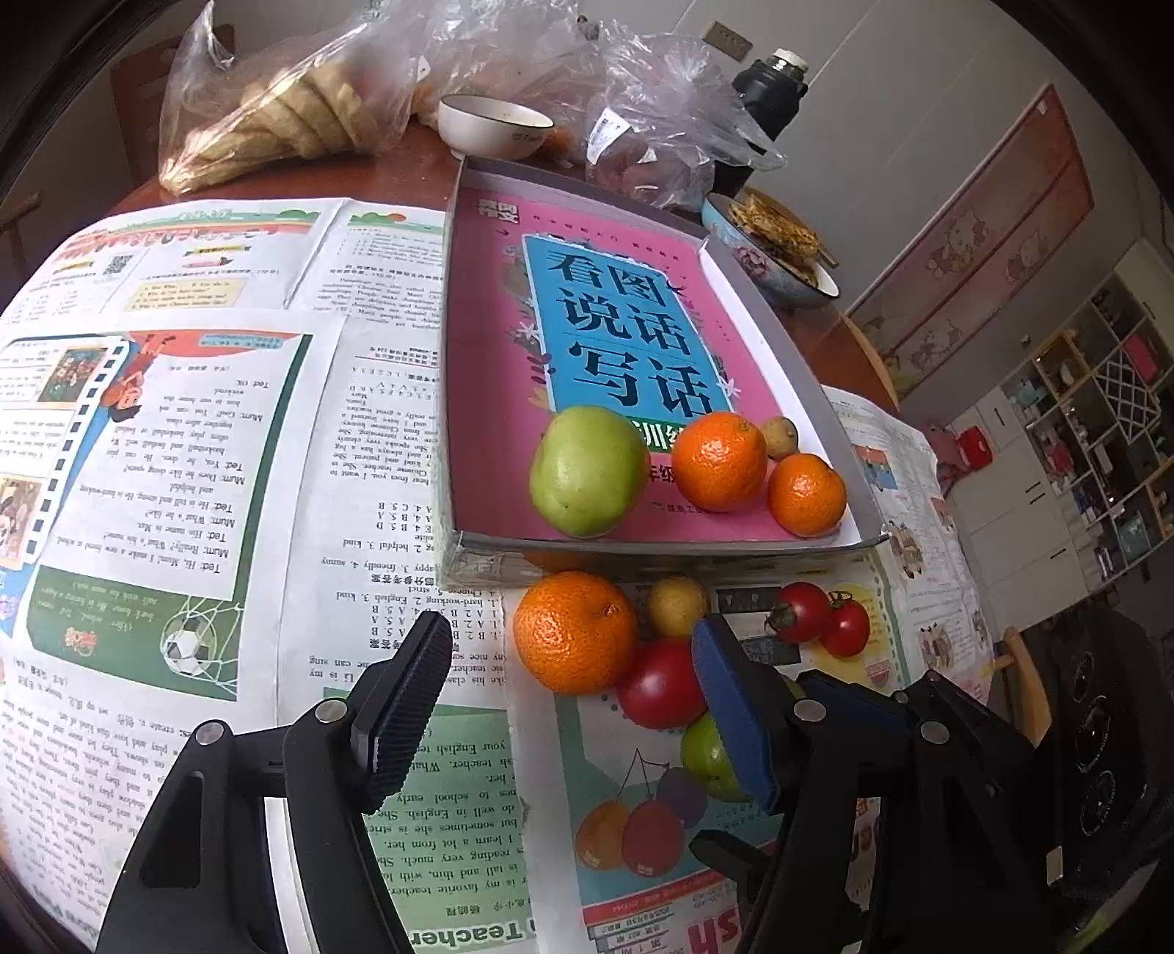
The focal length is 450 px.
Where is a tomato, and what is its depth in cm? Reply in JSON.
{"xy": [800, 617], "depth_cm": 17.6}
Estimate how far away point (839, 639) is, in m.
0.188
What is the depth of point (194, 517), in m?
0.116
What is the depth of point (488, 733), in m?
0.127
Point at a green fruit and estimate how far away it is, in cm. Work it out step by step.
Position in the image: (588, 472)
Edges: (555, 527), (619, 415)
Apparent size = √((619 − 555)² + (527 − 415)²) = 129 px
True size ≈ 4.2 cm
Depth = focal length × true size ÷ apparent size = 450 × 4.2 ÷ 129 = 14.7 cm
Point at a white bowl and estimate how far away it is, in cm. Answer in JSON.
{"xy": [486, 127], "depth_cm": 28.3}
